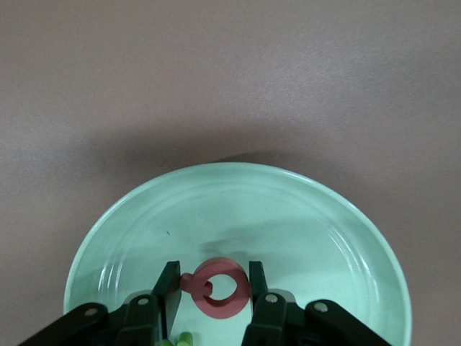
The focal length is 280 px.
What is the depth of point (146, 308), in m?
0.110
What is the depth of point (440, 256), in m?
0.172
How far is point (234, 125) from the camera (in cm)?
16.3
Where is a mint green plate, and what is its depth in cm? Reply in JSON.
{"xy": [240, 212], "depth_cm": 16.7}
